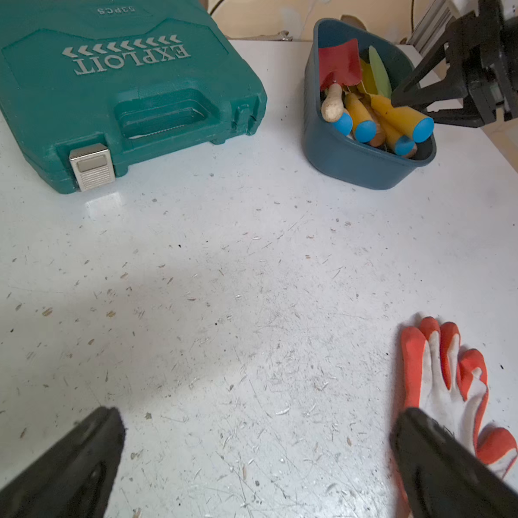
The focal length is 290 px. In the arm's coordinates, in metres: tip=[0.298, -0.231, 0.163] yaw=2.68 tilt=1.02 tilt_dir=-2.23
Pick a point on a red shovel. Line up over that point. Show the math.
Red shovel: at (339, 60)
Where the gripper would land: (200, 429)
Offset right in the image ≈ 0.138 m
Offset up in the image ≈ 0.409 m
Image right, in the arm's axes = (cos(yaw), sin(yaw)) = (cos(2.68), sin(2.68)) = (-0.895, 0.445)
Image up, in the arm's axes = (-sin(yaw), cos(yaw)) = (-0.445, -0.895)
Move = offset right × image right + offset up × image up = 0.138 × (-0.895, 0.445) + 0.409 × (-0.445, -0.895) = (-0.306, -0.305) m
New position = tip + move = (0.298, -0.231) + (-0.306, -0.305) = (-0.008, -0.536) m
Distance to move = √((-0.306)² + (-0.305)²) = 0.432 m
Lined up already (within 0.02 m)? 0.432 ≥ 0.02, so no
